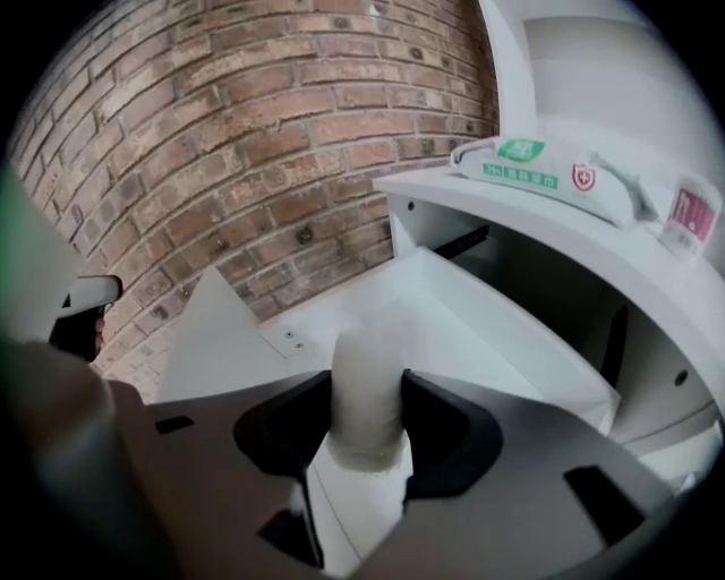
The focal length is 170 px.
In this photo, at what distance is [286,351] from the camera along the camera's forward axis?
26.3 cm

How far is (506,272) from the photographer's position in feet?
1.689

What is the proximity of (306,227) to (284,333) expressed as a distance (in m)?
0.213

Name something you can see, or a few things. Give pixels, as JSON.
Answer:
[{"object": "small white cylinder", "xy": [365, 380]}]

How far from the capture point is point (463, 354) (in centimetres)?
21.8

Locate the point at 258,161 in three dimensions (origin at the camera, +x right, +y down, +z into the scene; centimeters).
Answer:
(-18.2, -21.5, 22.3)

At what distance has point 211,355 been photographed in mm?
123

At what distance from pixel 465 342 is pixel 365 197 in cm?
34.1

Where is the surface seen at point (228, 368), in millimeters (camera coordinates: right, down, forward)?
(-141, 83, 138)

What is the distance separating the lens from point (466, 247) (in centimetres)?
37.4

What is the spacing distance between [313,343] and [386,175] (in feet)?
1.249

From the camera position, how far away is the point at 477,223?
0.355 meters

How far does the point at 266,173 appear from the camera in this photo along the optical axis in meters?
0.241

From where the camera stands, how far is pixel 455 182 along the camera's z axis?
0.140 meters

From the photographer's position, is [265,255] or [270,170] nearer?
[270,170]

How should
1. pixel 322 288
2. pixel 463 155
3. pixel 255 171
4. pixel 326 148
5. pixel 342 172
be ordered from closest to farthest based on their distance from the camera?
pixel 463 155 < pixel 255 171 < pixel 326 148 < pixel 342 172 < pixel 322 288

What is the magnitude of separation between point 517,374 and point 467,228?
1.011 feet

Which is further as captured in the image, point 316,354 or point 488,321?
point 316,354
